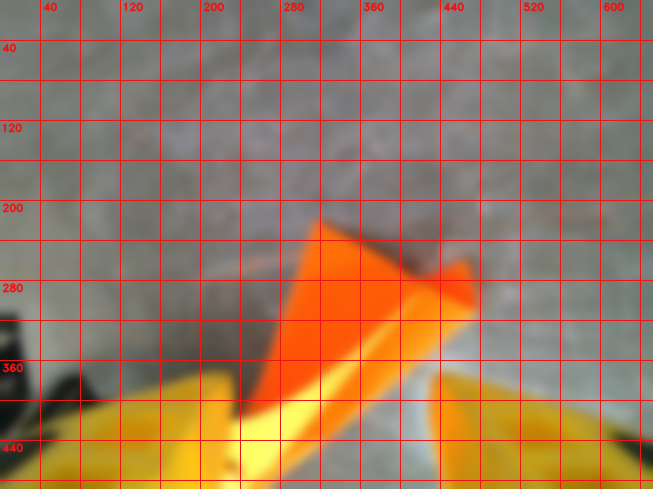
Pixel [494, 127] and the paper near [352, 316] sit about 9.3 centimeters from each other.
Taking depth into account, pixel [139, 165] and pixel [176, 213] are 4.0 centimeters apart.
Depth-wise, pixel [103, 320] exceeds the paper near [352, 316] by 10.6 centimeters.
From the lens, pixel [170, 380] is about 25.2 centimeters away.
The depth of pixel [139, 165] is 23.4 centimeters.
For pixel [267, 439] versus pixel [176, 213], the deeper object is pixel [176, 213].
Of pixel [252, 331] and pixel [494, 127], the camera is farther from pixel [252, 331].
